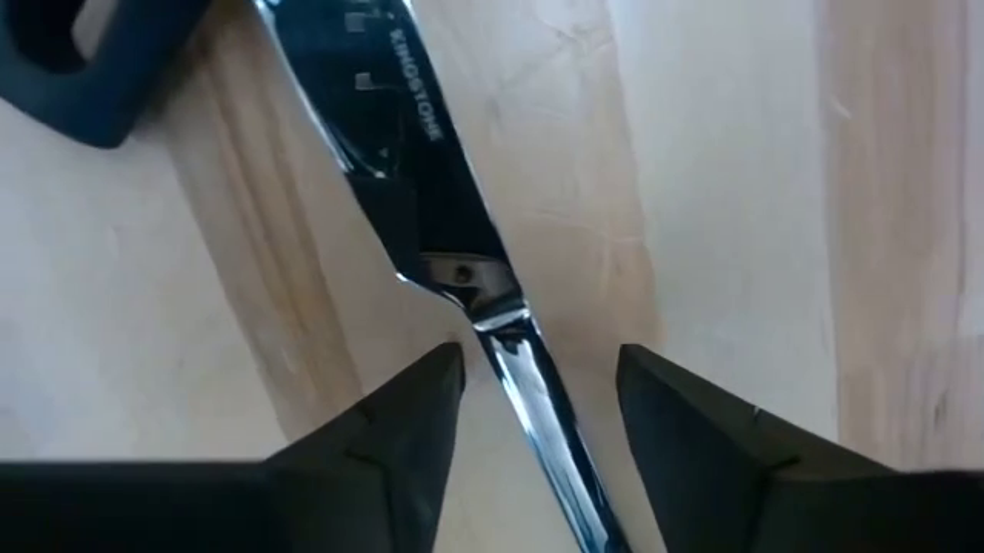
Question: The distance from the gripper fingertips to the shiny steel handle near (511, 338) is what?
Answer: 0.9 cm in a straight line.

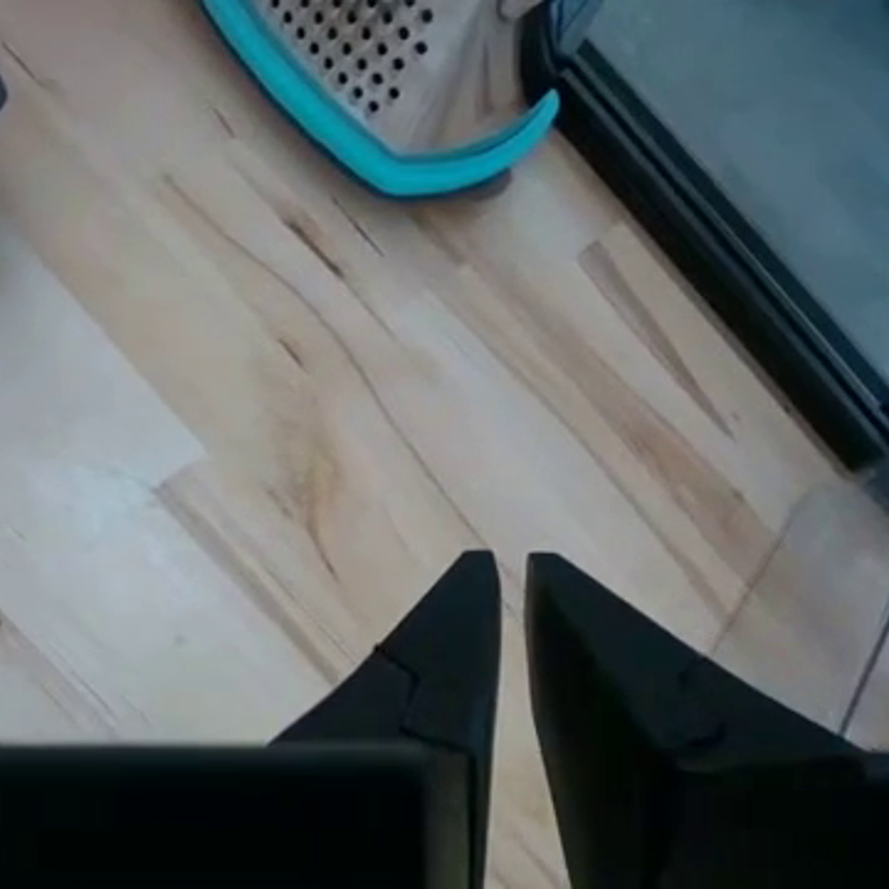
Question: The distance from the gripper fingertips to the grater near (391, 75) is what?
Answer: 20.6 cm in a straight line.

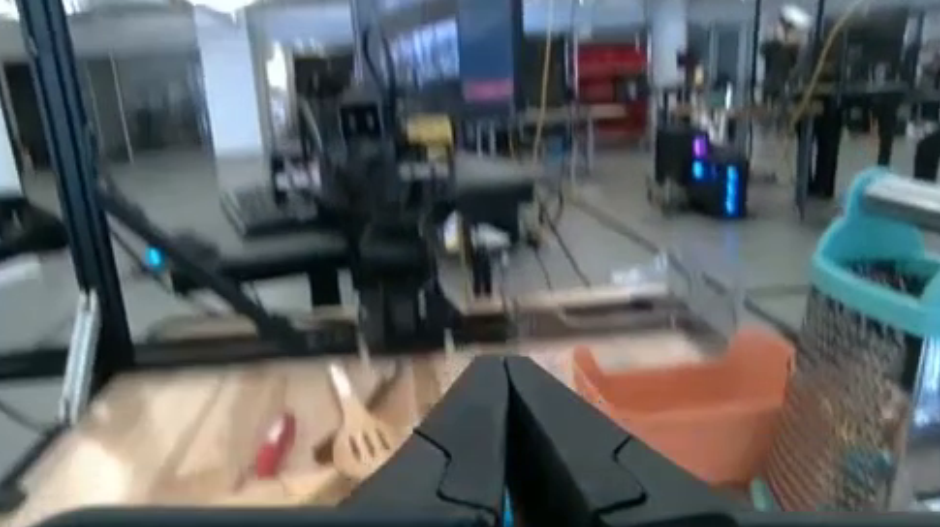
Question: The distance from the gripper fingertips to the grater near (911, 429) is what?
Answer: 33.2 cm in a straight line.

